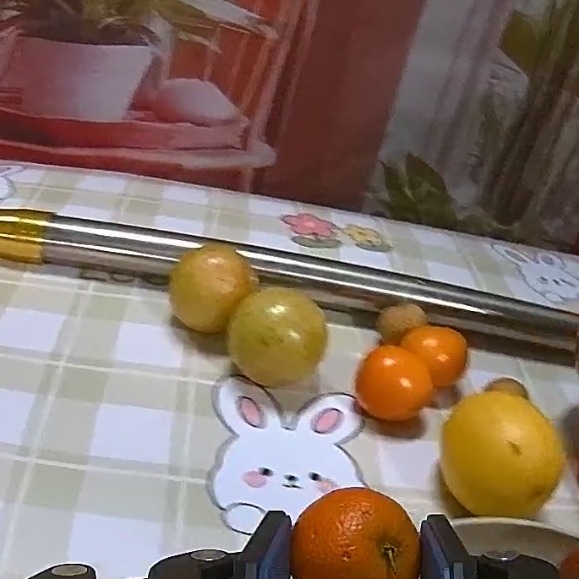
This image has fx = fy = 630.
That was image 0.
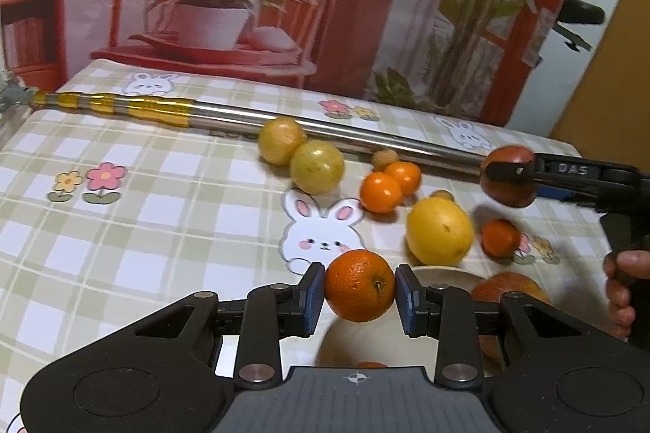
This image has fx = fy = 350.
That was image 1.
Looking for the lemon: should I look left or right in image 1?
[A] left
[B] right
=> B
